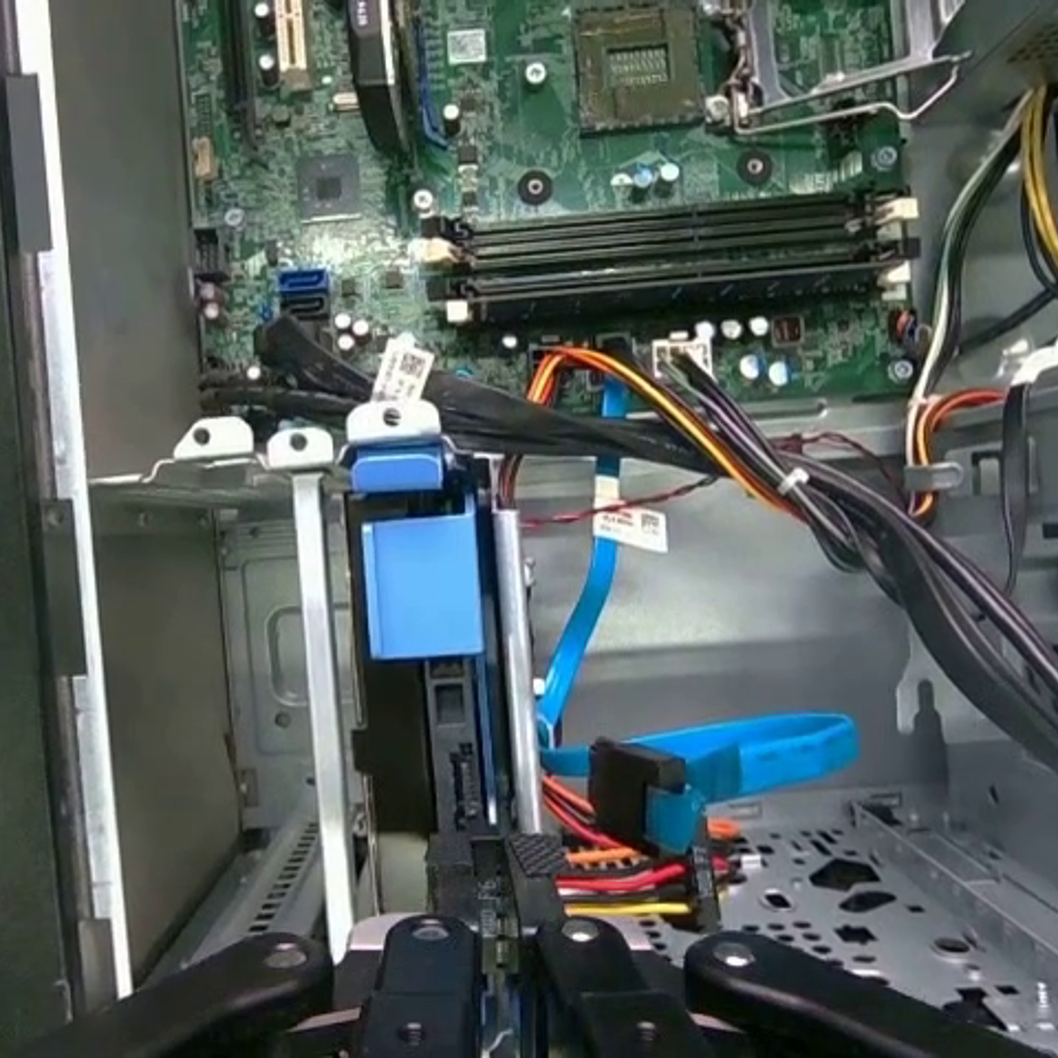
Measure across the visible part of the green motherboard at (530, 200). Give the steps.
Actual size ≈ 22.6 cm
Opposite edges: (195, 200), (862, 200)
Size in pixels = 862 - 195 = 667 px
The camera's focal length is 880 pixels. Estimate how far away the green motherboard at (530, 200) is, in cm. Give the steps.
Distance = focal length × actual size / size in pixels = 880 × 22.6 / 667 = 29.8 cm
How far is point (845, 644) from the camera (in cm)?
31.4
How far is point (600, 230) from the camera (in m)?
0.293
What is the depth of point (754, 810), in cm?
31.5
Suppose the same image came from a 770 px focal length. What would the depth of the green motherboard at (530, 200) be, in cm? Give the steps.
Distance = focal length × actual size / size in pixels = 770 × 22.6 / 667 = 26.1 cm
